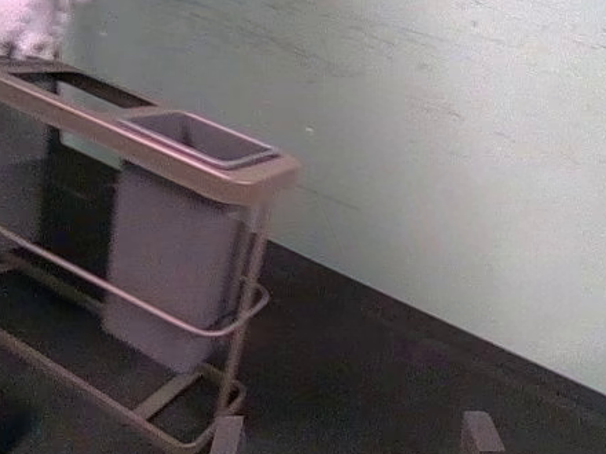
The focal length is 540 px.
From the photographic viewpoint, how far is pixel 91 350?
34.7 centimetres

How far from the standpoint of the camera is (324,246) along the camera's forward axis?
0.869 meters

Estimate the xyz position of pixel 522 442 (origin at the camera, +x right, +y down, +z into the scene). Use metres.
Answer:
(0.156, 0.153, 0.377)

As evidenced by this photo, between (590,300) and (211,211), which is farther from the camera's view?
(590,300)

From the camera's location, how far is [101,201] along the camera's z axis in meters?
0.550

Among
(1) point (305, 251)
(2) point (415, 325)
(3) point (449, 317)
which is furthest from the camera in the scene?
(1) point (305, 251)

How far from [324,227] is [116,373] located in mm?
551

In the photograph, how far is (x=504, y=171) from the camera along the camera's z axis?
0.714 m

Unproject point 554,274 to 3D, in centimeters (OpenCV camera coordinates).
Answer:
(34.3, 6.5, 72.8)

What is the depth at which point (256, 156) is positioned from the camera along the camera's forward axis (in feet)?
0.817

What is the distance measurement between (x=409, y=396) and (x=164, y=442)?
18.1 cm

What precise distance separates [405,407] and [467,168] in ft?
1.440

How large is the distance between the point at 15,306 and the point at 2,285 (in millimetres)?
26

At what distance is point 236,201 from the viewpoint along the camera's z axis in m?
0.227

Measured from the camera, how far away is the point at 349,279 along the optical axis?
0.520m

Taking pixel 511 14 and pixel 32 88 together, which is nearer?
pixel 32 88

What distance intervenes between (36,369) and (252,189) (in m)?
0.192

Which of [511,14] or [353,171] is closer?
[511,14]

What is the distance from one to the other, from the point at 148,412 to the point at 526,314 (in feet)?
2.000

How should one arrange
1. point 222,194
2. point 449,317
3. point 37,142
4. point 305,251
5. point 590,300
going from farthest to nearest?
1. point 305,251
2. point 449,317
3. point 590,300
4. point 37,142
5. point 222,194

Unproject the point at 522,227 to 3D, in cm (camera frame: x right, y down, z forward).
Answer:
(29.8, 0.1, 72.7)

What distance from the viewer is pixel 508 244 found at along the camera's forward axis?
0.741 meters

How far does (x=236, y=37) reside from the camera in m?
0.821
